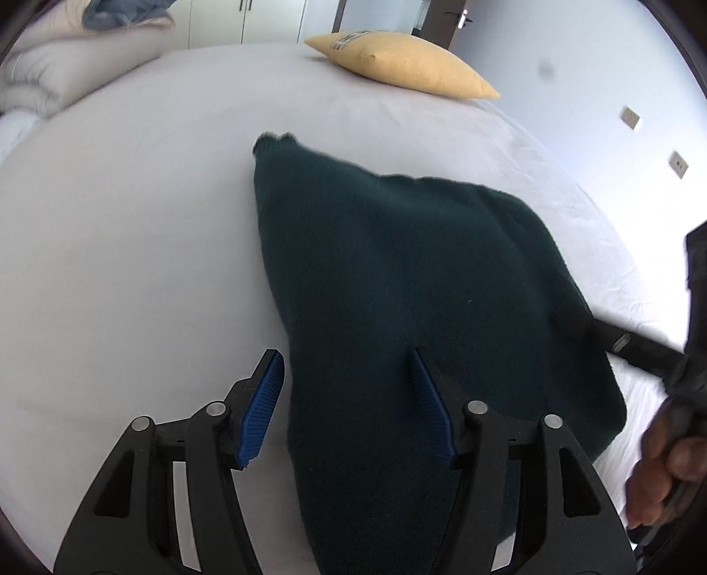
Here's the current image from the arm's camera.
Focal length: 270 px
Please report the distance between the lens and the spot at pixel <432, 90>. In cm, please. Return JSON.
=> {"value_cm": 54.8}
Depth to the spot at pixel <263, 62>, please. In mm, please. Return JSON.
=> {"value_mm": 549}
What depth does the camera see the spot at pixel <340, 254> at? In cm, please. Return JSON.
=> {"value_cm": 15.7}
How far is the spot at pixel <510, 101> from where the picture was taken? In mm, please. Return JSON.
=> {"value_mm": 1445}
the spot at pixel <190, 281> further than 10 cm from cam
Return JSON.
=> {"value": true}
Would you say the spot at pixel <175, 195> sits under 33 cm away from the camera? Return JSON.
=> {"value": true}
